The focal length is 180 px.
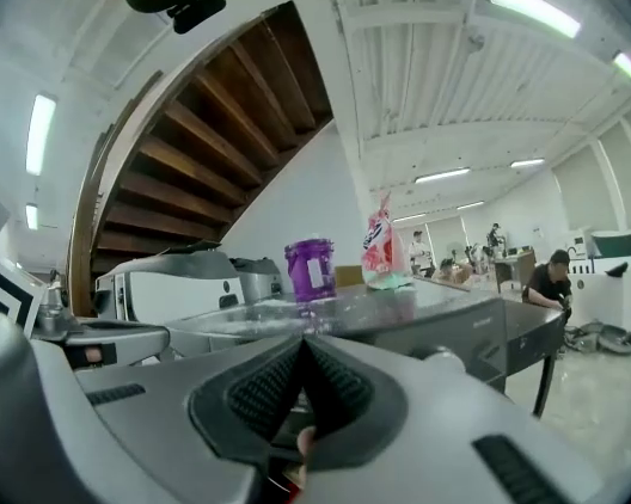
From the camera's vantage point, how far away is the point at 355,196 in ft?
5.296

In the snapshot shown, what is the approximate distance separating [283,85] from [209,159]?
832 mm

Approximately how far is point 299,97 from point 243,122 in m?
0.545

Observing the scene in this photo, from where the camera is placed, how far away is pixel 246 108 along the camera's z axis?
1.093m

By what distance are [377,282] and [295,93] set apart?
159.8 centimetres

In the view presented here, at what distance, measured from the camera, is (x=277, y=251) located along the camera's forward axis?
1707mm

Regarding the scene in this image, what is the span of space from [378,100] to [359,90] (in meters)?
0.513

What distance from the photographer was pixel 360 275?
111.0 cm

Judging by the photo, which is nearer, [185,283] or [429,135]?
[185,283]

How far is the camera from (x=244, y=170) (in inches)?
57.01

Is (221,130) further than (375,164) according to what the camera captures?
No

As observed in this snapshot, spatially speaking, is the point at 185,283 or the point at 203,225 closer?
the point at 185,283

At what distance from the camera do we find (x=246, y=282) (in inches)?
46.55

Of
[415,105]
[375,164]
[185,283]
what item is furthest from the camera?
[375,164]

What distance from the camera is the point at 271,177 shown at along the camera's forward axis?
1.753 meters

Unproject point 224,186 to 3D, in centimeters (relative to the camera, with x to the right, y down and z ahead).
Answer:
(-82.8, -59.6, 146.5)

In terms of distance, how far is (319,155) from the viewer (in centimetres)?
169.5

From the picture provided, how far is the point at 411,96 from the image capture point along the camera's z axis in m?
1.462

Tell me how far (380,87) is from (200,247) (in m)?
2.105

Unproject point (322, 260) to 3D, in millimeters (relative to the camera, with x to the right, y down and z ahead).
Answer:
(20, 27, 534)

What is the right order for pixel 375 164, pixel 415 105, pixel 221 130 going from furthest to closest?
pixel 375 164 > pixel 415 105 > pixel 221 130

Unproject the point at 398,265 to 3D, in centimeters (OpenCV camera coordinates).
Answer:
(19.8, 3.3, 41.1)

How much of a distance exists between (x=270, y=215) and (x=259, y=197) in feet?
0.817
